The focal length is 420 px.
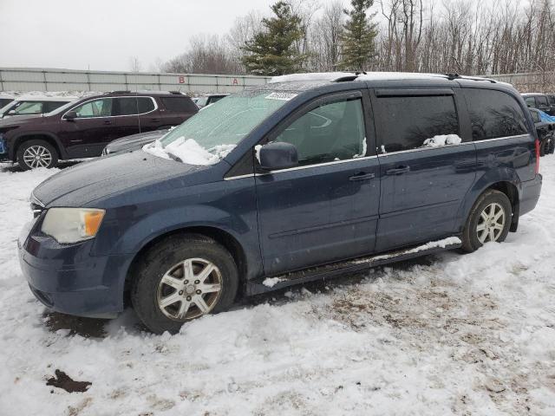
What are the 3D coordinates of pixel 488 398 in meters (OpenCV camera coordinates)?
(1.21, 1.09, 2.38)

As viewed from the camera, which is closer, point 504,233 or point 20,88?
point 504,233

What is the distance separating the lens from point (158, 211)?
2.81m

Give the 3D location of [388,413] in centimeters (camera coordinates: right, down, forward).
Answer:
(61, 112, 226)

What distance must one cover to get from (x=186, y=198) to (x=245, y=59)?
3876 centimetres

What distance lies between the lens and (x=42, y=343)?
2914 mm

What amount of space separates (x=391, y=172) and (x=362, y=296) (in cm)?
110

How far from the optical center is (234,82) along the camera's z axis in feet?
129

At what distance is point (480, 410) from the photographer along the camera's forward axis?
2.29m

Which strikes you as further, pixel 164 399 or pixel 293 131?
pixel 293 131

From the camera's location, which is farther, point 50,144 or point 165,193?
point 50,144

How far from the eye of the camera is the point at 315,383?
2.50 m

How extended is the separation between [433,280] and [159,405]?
2667mm

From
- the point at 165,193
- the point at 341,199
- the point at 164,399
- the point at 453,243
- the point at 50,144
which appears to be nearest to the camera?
the point at 164,399

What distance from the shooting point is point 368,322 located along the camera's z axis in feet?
10.4

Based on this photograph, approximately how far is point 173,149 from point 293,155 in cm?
119

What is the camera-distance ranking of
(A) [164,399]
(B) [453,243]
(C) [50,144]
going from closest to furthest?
(A) [164,399] → (B) [453,243] → (C) [50,144]

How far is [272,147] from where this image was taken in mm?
2971

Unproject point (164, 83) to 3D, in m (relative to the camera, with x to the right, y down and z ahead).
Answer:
(-10.12, -11.13, 37.16)

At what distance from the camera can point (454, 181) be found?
3.99m

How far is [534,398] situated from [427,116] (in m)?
2.48

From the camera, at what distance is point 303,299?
3508 millimetres

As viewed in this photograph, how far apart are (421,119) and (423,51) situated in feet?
163
